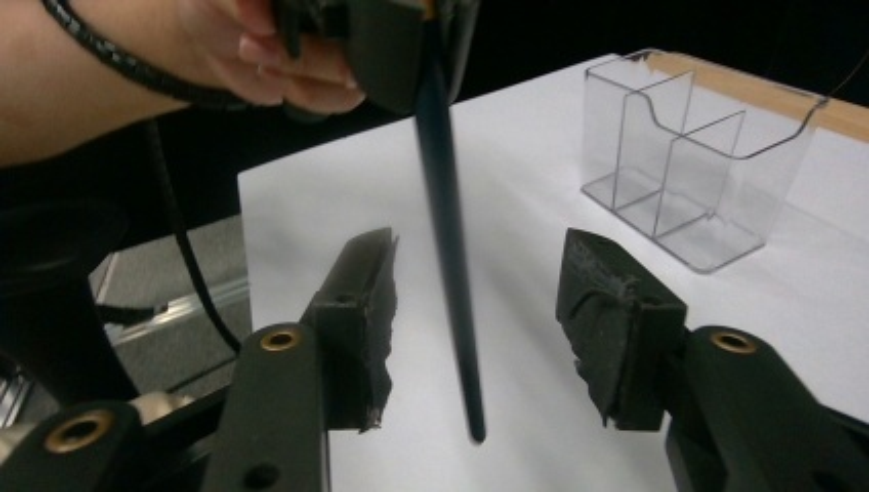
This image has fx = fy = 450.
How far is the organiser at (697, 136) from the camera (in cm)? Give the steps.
True size ≈ 12.3 cm
Edge pixels: (659, 242), (713, 63)
Size in the image = √((713 − 659)² + (242 − 63)²) = 187 px
Distance from the camera = focal length × true size ÷ size in the image = 450 × 12.3 ÷ 187 = 29.6 cm
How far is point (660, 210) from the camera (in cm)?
29.4
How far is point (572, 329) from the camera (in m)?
0.099
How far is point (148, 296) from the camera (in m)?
1.478
